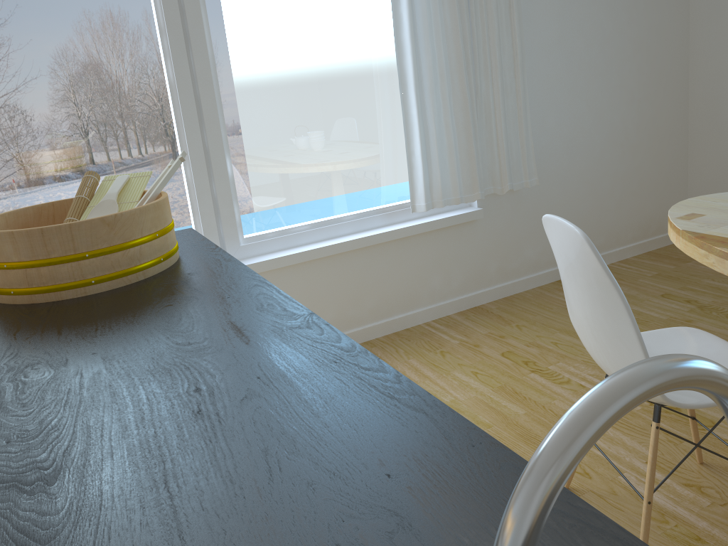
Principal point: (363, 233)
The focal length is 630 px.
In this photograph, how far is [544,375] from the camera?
2624 mm

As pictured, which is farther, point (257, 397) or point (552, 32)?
point (552, 32)

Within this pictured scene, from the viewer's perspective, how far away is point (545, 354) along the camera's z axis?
9.20 ft

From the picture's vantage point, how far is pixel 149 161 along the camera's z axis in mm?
2648

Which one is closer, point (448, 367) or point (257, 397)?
point (257, 397)

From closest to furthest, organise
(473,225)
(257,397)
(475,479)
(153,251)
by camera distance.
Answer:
(475,479) → (257,397) → (153,251) → (473,225)

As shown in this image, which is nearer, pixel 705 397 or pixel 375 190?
pixel 705 397

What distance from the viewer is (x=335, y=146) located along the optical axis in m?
3.03

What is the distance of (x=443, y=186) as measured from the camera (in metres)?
3.09

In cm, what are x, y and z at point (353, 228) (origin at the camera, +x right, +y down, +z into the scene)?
(-5, -2, 311)

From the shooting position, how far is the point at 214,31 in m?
2.69

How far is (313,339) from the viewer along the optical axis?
0.84m

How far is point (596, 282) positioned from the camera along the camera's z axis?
4.71ft

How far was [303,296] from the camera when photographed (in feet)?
9.77

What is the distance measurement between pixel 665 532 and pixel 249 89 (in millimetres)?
2244

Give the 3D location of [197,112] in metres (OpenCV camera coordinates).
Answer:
(-0.72, -0.52, 2.73)

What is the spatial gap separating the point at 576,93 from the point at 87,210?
2.92 m

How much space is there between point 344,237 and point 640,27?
221 centimetres

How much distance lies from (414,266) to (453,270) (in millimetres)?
245

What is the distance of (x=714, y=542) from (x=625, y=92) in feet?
8.96

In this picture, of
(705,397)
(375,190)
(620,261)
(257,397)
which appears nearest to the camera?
(257,397)

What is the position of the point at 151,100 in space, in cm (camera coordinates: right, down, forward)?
(-88, -55, 261)

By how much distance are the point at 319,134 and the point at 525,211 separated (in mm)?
1286
